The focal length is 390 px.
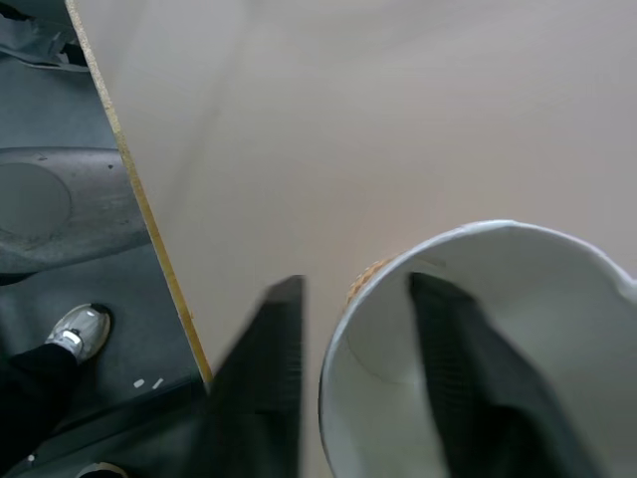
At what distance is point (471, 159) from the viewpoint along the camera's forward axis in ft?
0.517

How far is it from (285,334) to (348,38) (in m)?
0.128

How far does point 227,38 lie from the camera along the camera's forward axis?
0.501ft

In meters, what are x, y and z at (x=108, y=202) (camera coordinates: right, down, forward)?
(-0.158, -0.029, 0.303)

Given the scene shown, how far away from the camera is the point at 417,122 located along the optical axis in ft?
0.513

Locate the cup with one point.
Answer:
(528, 265)

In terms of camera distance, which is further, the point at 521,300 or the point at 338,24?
the point at 338,24

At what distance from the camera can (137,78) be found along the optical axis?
0.502ft

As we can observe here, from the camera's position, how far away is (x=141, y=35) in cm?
15.2

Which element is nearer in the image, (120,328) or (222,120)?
(222,120)

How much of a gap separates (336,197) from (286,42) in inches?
2.52

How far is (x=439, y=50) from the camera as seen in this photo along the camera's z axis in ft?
0.509

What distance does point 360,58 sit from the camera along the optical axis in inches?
6.07

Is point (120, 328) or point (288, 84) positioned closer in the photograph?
point (288, 84)

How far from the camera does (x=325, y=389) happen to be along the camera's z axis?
8.7 centimetres

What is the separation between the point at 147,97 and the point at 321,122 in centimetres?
6.9

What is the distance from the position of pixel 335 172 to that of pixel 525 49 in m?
0.091

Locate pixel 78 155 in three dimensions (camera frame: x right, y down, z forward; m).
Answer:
(-0.180, -0.065, 0.299)
